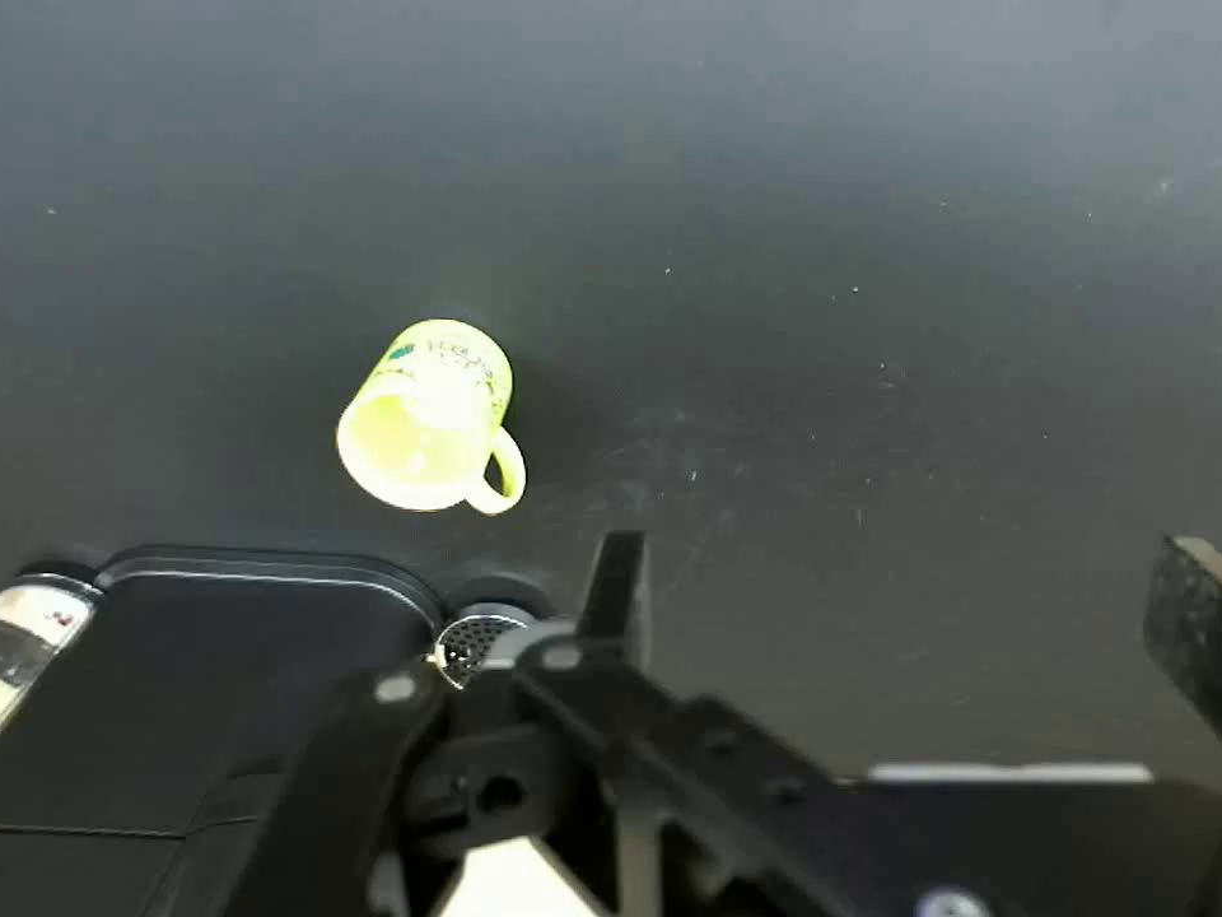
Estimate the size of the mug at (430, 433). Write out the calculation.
Actual size: about 12.3 cm
Endpoints: (430, 320), (430, 510)
Apparent size = 510 - 320 = 190 px
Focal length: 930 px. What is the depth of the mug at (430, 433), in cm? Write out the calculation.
Depth = focal length * actual size / apparent size = 930 * 12.3 / 190 = 60.2 cm
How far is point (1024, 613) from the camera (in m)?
0.767
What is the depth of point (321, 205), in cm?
56.9
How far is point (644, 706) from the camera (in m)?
0.101
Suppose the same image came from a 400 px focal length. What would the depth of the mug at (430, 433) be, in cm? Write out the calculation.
Depth = focal length * actual size / apparent size = 400 * 12.3 / 190 = 25.9 cm
